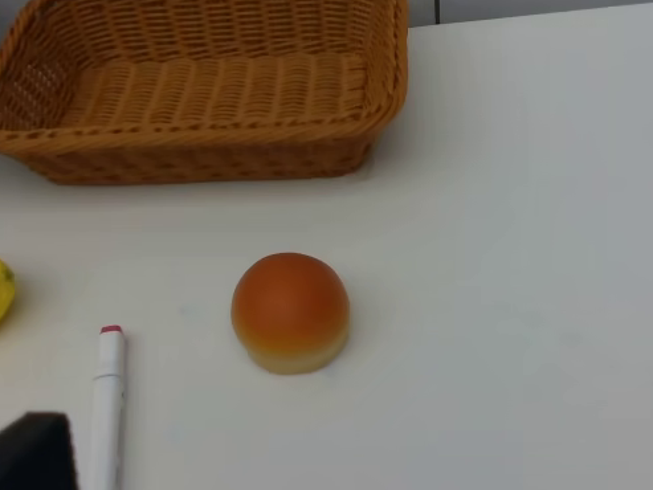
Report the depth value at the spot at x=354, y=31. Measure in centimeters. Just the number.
63.4

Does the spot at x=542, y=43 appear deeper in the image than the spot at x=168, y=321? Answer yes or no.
yes

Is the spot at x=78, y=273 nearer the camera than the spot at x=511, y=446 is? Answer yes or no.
no

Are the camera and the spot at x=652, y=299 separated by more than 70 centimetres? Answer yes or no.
no

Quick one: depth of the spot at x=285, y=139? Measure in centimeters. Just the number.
48.0

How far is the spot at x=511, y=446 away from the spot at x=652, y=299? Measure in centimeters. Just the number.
12.6

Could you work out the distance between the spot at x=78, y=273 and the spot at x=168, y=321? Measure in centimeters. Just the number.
7.4

